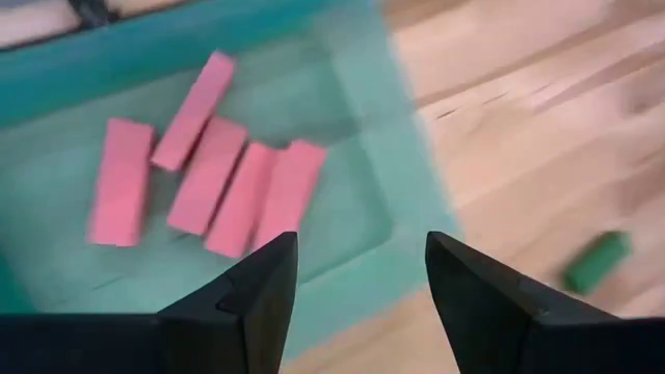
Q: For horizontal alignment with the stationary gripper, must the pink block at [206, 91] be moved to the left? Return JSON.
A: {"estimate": false}
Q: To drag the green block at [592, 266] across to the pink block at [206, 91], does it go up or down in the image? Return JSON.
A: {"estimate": "up"}
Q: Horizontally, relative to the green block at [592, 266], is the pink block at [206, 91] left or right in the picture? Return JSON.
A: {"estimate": "left"}
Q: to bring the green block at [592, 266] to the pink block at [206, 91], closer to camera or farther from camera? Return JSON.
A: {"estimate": "closer"}
